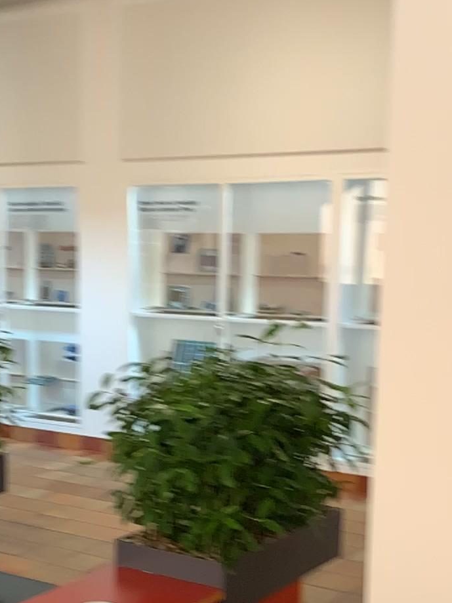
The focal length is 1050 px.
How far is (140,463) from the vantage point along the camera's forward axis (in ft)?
12.7

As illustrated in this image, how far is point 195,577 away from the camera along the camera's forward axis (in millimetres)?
3831

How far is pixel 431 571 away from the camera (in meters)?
3.40

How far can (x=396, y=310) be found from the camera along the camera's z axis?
135 inches

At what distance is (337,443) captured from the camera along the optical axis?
14.3 ft

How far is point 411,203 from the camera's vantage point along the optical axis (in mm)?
3382

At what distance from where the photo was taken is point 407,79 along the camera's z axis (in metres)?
3.39

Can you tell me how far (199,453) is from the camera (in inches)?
147
